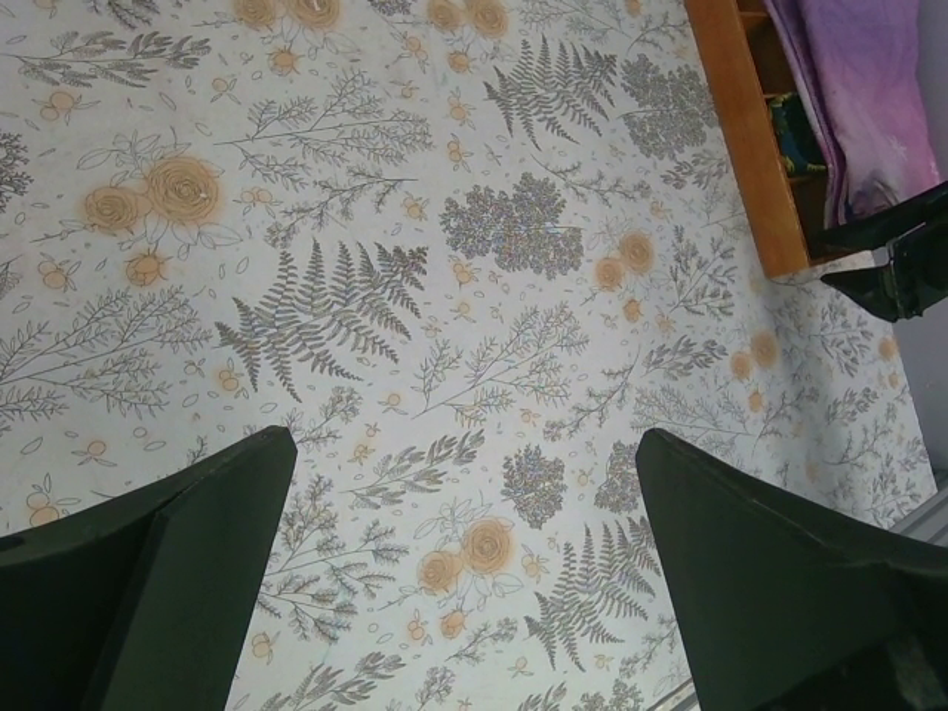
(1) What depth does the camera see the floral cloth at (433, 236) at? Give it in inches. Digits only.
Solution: 16.9
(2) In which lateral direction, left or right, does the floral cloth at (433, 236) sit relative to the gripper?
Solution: left
